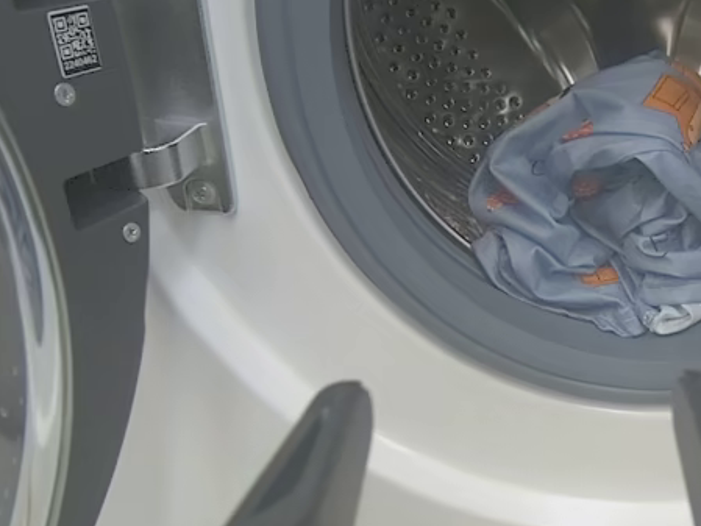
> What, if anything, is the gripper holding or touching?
The gripper does not appear to be holding or touching anything.
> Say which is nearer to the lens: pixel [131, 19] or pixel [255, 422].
Pixel [131, 19]
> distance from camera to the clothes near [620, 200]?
39.6 centimetres
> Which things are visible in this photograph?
A washing machine with an open door, blue fabric with orange patterns, and gray gripper fingers
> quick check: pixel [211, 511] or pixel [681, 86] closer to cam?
Pixel [681, 86]
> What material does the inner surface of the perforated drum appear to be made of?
Shiny metal
